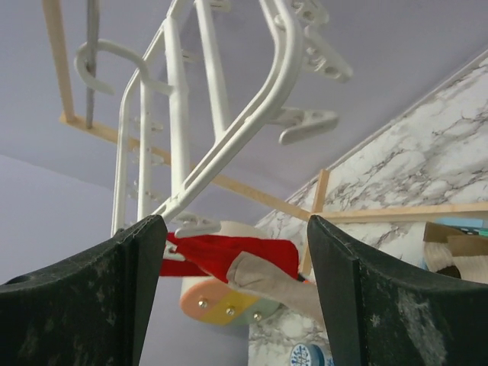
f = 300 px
Suppose you drive the end effector forward by 7 inches. Would you still come up short of the beige-brown sock @ column 255, row 276? Reply YES or NO.
NO
Left or right of the claw is the beige-brown sock @ column 255, row 276?
right
